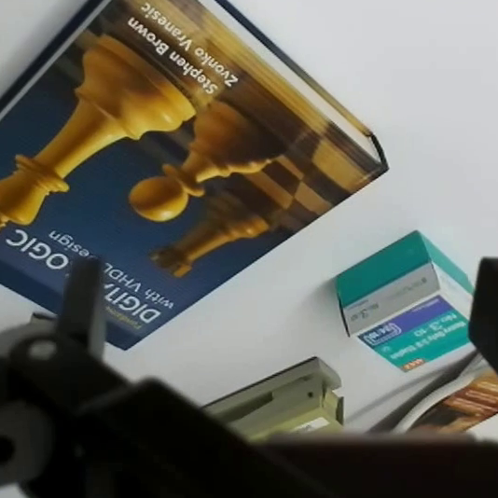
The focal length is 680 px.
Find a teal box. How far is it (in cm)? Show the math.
Position in the image: (403, 290)
Edges: (377, 253), (438, 357)
Size in pixels = √((438 − 377)² + (357 − 253)²) = 121 px
Real size ≈ 8.5 cm
Depth = focal length × real size ÷ size in pixels = 680 × 8.5 ÷ 121 = 47.8 cm
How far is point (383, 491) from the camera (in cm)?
8.6
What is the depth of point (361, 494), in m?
0.09
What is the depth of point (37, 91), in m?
0.37
